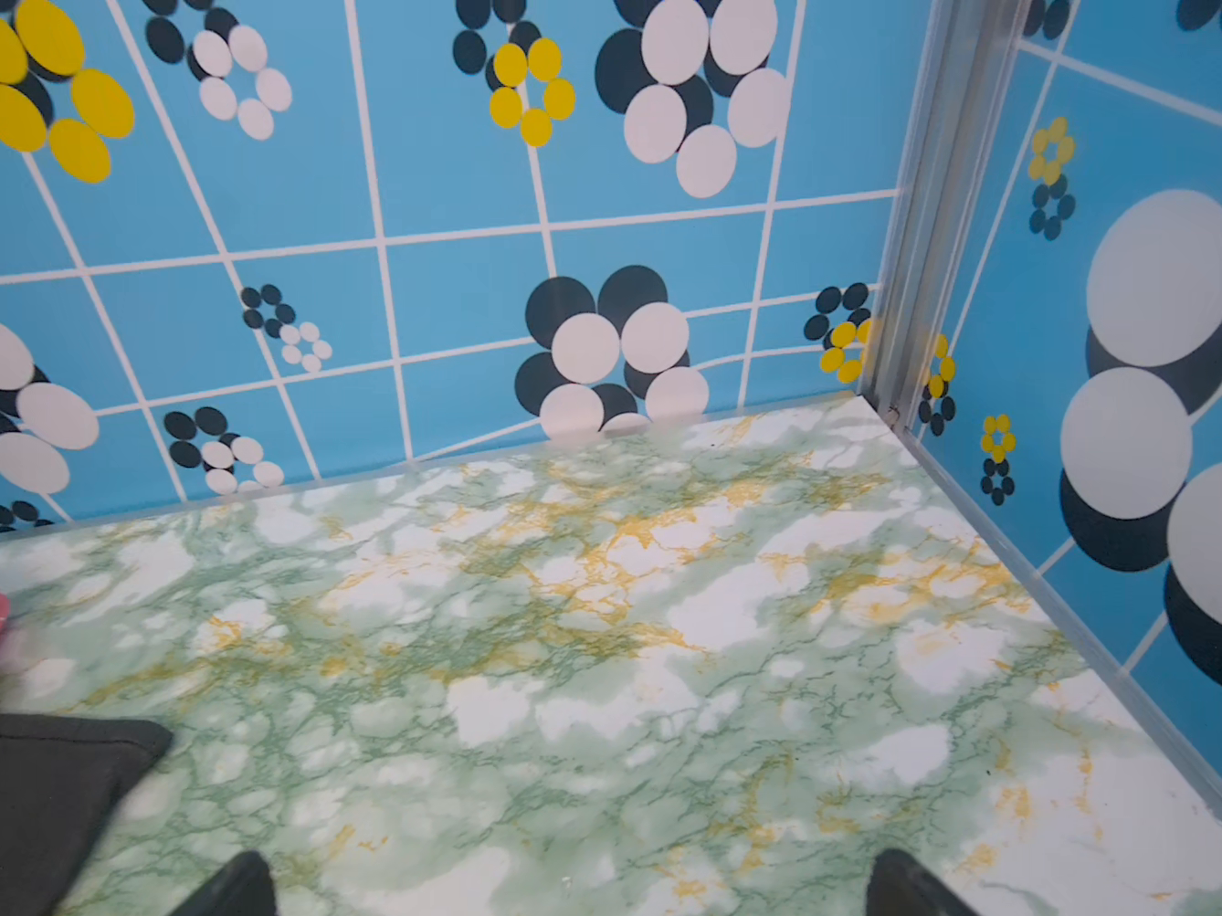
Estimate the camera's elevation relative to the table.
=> It's 282 millimetres up.
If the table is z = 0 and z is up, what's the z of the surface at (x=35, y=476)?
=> It's 22 millimetres up.
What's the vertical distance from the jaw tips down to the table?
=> The drop is 182 millimetres.
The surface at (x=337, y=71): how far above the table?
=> It's 242 millimetres up.
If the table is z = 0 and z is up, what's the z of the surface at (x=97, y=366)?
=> It's 99 millimetres up.
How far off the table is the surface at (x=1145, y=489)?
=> Its height is 40 millimetres.
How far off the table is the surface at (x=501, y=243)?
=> Its height is 135 millimetres.
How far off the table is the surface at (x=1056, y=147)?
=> Its height is 165 millimetres.
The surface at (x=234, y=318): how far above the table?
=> It's 116 millimetres up.
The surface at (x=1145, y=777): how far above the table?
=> Its height is 0 millimetres.
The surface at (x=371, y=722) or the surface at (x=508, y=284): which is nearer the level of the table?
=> It's the surface at (x=371, y=722).
